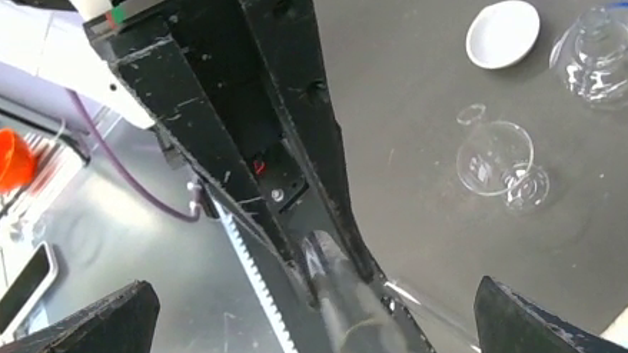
Set the gripper width for the small white dome near <504, 32>: how wide is it? Answer in centimeters.
Answer: 6.4
So how far away from us is the small white dome near <504, 32> in this picture? Answer in centimeters.
Answer: 49.5
